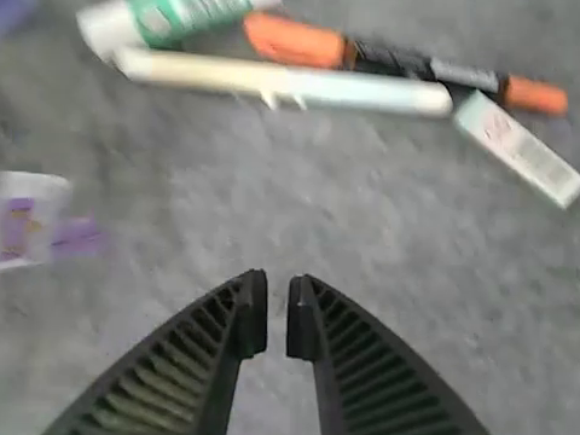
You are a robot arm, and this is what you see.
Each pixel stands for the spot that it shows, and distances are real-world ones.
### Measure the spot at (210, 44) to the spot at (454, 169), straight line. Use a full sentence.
Measured point to point, the spot at (210, 44) and the spot at (454, 169) are 12.1 centimeters apart.

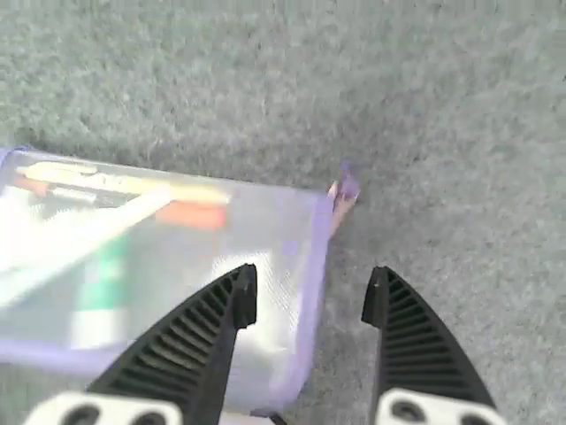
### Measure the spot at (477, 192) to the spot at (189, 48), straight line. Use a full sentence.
Measured point to point, the spot at (477, 192) and the spot at (189, 48) are 22.7 centimeters apart.

